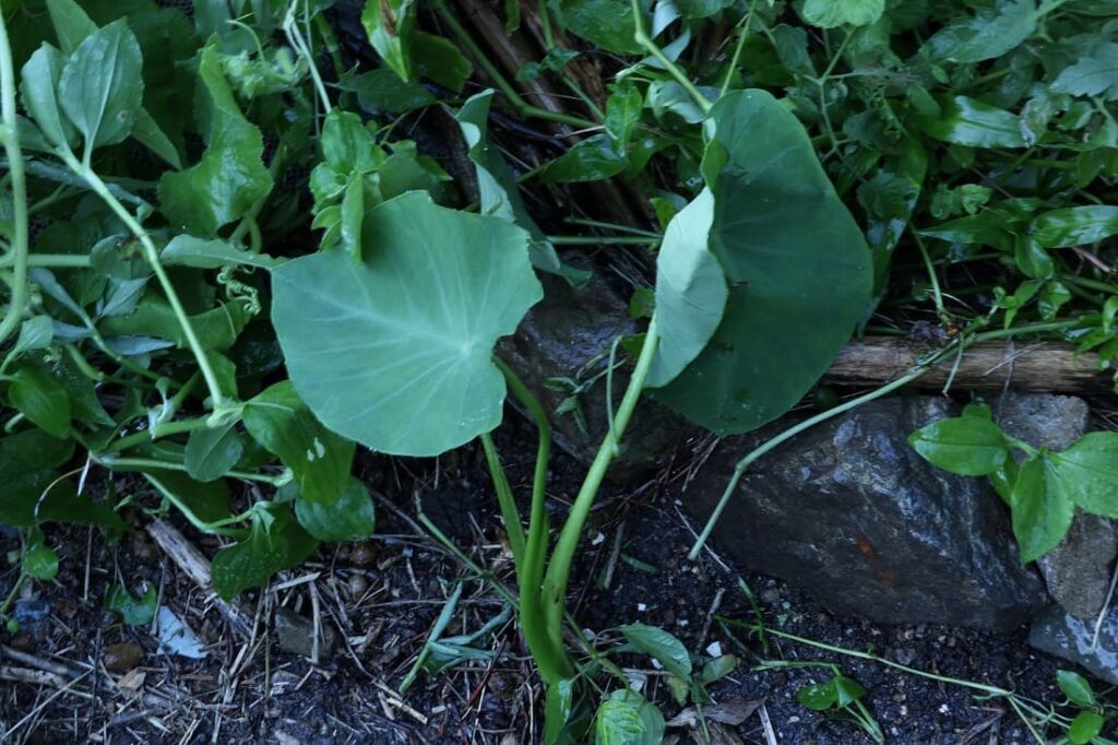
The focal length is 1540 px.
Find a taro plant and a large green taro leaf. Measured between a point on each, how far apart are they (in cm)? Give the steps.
Taro plant: pixel (482, 286), depth: about 104.8 cm
Large green taro leaf: pixel (771, 269), depth: about 107.2 cm
Difference across the image: about 20.0 cm
Depth difference = 107.2 - 104.8 = 2.4 cm
Straight-line distance = sqrt(difference across the image^2 + depth difference^2) = sqrt(20.0^2 + 2.4^2) = 20.1 cm
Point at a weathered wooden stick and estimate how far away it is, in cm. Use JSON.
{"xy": [973, 366], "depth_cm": 116.8}
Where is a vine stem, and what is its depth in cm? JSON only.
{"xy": [848, 406], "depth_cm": 117.1}
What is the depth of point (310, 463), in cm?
109.1
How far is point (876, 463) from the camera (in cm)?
116.9
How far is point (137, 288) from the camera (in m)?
1.123
